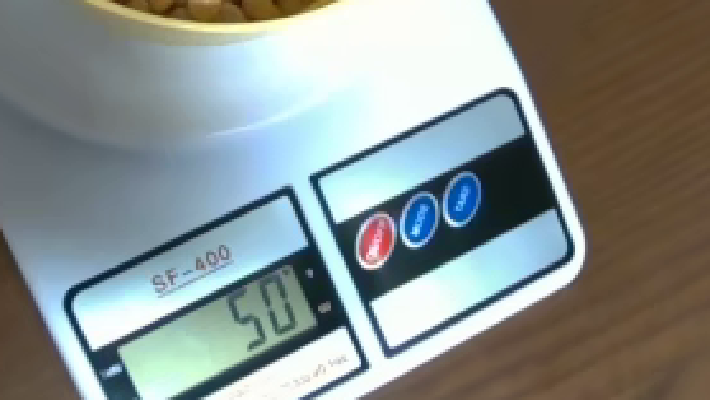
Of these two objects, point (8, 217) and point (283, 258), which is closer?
point (8, 217)

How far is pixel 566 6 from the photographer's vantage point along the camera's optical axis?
0.289 metres

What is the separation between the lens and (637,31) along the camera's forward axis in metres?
0.296

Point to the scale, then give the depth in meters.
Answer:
[477, 44], 0.250 meters

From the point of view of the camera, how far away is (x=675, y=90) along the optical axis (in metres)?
0.297

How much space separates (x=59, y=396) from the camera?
0.720 ft

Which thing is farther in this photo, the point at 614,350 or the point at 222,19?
the point at 614,350

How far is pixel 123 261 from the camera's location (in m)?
0.209

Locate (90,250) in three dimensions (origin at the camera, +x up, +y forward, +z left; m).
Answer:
(-0.013, 0.207, 0.068)

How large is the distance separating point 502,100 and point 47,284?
5.48 inches

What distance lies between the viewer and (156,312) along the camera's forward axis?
212 mm

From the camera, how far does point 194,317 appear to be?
215mm

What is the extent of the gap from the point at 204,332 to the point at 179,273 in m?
0.017

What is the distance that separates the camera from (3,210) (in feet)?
0.660

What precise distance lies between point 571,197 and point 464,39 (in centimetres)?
6.7

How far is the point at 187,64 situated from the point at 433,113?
0.077 m

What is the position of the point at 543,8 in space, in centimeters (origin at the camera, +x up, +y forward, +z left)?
(6.2, 28.6, -6.0)

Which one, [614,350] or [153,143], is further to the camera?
[614,350]
